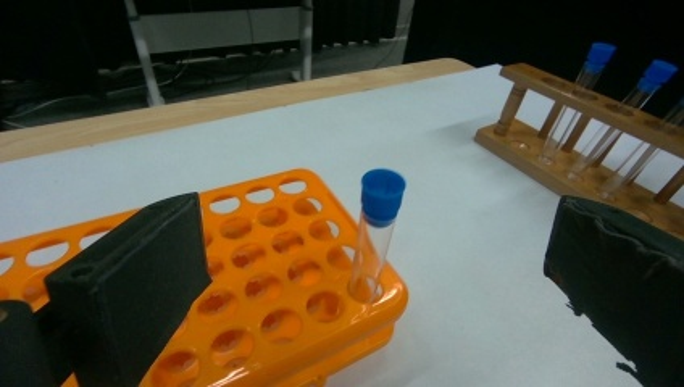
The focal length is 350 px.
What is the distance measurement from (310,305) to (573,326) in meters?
0.177

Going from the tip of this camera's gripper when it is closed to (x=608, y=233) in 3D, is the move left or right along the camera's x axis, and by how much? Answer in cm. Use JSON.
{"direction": "right", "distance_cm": 4.3}

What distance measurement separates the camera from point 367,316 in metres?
0.166

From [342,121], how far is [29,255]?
29.8 cm

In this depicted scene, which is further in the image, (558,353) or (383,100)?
(383,100)

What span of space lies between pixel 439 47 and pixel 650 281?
148.9 cm

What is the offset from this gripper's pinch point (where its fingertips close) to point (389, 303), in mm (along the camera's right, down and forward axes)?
(14, 46, 58)

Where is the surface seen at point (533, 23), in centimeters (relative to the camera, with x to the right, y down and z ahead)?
(56.5, -50.6, 102.8)

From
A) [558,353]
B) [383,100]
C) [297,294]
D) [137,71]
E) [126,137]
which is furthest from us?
[137,71]

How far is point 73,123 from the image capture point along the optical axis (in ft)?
1.272

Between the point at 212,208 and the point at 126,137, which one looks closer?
the point at 212,208

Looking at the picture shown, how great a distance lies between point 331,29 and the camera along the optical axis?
2290 mm

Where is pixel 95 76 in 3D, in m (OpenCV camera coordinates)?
(-0.962, -0.460, 1.356)

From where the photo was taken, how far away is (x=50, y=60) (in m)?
1.362

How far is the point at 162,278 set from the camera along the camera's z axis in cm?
6.9

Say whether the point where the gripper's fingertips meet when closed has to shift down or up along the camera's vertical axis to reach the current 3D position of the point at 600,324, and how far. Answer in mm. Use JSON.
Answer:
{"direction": "down", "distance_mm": 19}

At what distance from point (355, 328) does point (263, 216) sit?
0.292ft

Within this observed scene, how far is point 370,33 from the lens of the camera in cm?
246.9

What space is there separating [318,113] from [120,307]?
0.370m

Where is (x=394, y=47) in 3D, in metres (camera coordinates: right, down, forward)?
(0.375, -1.056, 2.511)

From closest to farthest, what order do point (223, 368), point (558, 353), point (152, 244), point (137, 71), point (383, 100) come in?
point (152, 244)
point (223, 368)
point (558, 353)
point (383, 100)
point (137, 71)

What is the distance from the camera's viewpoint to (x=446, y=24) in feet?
4.337

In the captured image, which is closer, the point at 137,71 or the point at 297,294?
the point at 297,294

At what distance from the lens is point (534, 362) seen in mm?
205

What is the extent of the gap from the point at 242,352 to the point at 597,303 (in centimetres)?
13.1

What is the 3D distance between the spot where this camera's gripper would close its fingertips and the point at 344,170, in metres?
0.221

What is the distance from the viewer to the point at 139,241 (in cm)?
6.4
